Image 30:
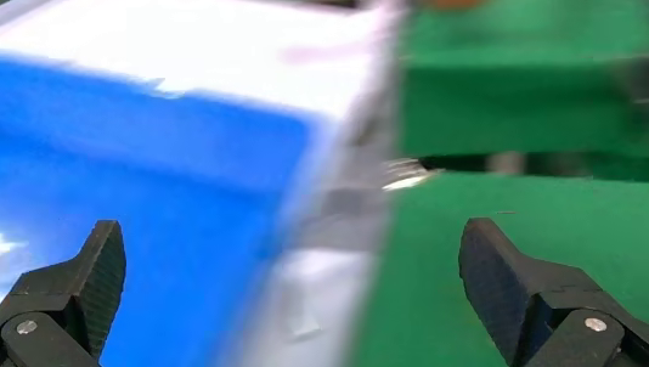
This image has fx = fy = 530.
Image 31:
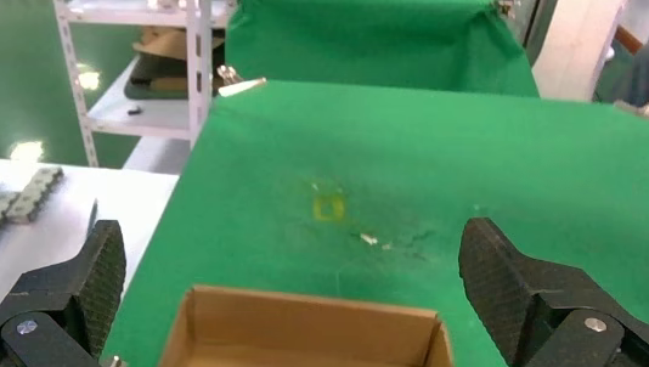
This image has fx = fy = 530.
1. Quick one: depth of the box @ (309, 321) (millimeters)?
376 millimeters.
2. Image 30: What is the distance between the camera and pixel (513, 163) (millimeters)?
1420 millimeters.
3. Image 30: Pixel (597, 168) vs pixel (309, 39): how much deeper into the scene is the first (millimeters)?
709 millimeters.
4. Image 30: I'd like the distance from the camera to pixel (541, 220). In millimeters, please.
789 millimeters.
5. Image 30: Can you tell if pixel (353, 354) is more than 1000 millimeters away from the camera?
No.
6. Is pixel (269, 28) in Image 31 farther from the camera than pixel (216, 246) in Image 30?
Yes.
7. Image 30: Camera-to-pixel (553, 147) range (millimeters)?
1377 millimeters.
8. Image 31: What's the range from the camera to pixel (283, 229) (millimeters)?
508 millimeters.
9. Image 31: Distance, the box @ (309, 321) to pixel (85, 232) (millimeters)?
390 millimeters.
